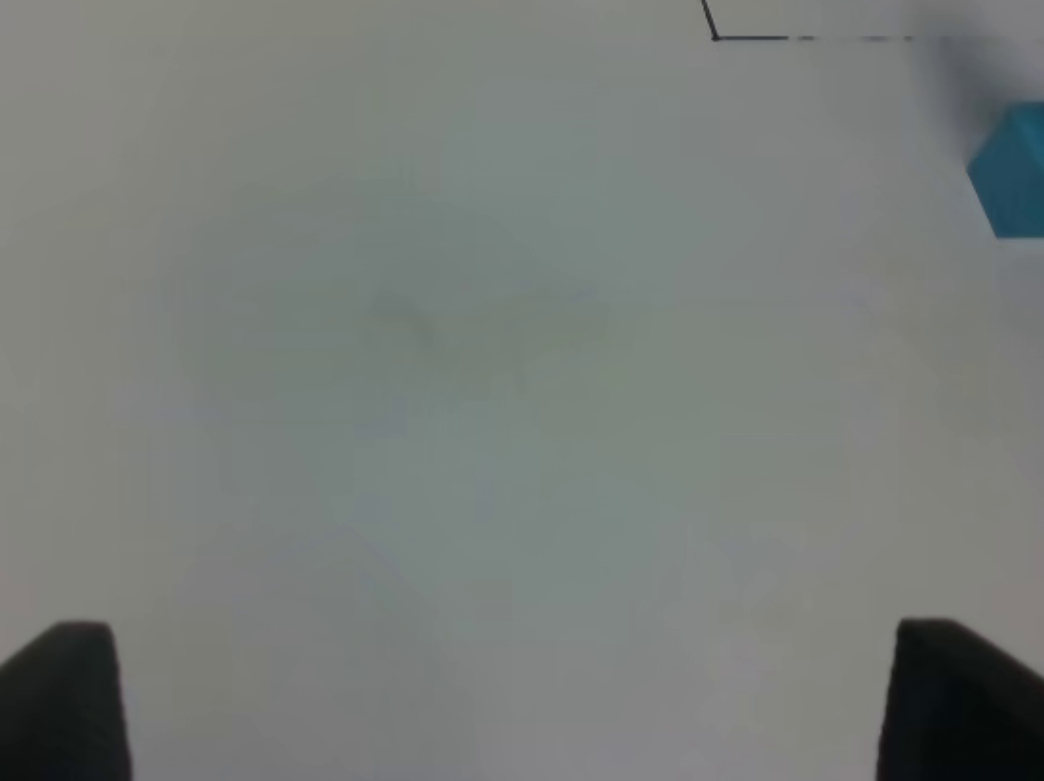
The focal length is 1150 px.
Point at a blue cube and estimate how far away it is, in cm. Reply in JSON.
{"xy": [1031, 171], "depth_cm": 44.5}
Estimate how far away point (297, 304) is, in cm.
41.5
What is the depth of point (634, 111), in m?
0.495
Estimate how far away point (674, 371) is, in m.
0.414
